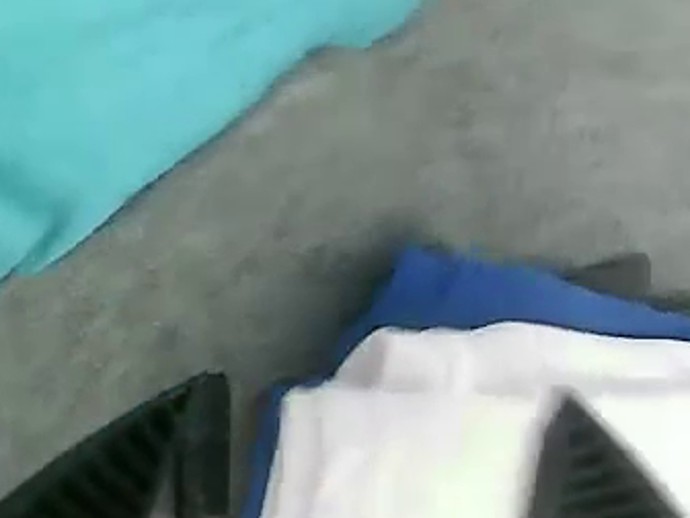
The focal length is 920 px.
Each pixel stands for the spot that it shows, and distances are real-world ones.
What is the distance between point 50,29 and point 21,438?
11.1 cm

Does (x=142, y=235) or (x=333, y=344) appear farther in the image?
(x=333, y=344)

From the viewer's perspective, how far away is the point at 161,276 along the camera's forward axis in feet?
0.850

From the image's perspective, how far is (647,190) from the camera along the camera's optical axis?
13.05 inches

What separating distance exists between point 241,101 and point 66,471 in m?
0.167

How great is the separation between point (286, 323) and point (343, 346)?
0.019 m

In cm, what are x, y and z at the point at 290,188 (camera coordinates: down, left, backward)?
(-2.1, 1.6, -27.0)

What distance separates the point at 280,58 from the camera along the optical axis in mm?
258

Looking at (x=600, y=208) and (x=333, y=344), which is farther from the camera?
(x=600, y=208)

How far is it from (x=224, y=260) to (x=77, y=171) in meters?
0.050

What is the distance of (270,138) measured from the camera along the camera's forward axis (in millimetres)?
263

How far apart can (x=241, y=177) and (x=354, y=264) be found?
0.153 ft

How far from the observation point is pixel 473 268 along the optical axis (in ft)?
0.927

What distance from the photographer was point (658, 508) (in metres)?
0.104

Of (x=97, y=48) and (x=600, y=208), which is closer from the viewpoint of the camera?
(x=97, y=48)

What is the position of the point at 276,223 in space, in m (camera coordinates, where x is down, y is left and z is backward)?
(-0.011, 0.020, -0.271)

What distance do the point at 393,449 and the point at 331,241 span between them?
0.231ft

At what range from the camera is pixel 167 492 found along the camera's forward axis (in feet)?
0.359

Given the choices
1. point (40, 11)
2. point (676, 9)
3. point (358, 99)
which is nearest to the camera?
point (40, 11)

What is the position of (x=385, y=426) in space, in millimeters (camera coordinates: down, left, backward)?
(42, -10, -236)

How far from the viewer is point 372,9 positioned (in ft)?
0.875

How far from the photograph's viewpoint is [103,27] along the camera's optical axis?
236 mm

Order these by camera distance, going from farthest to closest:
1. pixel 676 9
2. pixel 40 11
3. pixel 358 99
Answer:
1. pixel 676 9
2. pixel 358 99
3. pixel 40 11
